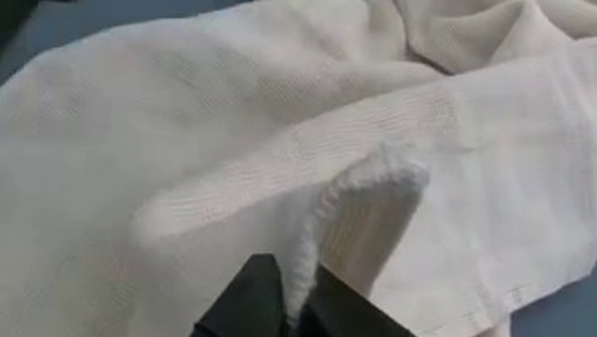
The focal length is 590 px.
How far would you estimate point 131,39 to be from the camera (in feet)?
0.81

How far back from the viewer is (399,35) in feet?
1.06

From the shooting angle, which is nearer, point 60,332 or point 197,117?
point 60,332

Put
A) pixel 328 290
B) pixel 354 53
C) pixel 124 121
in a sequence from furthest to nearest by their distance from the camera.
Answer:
pixel 354 53 → pixel 124 121 → pixel 328 290

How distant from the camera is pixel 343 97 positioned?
27.3 cm

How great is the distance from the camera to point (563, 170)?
25.9 cm

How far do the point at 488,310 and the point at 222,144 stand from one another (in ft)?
0.39

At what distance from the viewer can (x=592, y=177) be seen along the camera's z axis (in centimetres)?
26.6

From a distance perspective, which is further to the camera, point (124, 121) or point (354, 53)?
point (354, 53)

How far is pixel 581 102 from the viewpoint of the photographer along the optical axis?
26.9 cm

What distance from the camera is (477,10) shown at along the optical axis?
32.8 cm

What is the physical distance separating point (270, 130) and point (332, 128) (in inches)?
2.04

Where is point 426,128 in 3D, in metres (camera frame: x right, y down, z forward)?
(0.047, -0.015, 0.230)

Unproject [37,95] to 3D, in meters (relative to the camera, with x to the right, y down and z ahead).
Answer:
(-0.101, -0.028, 0.219)

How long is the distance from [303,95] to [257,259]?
171 mm

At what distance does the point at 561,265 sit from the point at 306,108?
12.2 centimetres

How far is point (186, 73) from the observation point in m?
0.25

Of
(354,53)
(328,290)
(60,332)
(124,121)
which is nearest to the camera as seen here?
(328,290)

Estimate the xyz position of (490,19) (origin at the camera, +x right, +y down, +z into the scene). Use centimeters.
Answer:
(9.4, -7.4, 30.8)

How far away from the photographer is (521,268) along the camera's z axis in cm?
24.1

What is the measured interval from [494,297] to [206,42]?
15.6cm

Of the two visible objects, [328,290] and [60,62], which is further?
[60,62]

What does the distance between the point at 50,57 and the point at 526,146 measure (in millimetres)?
197
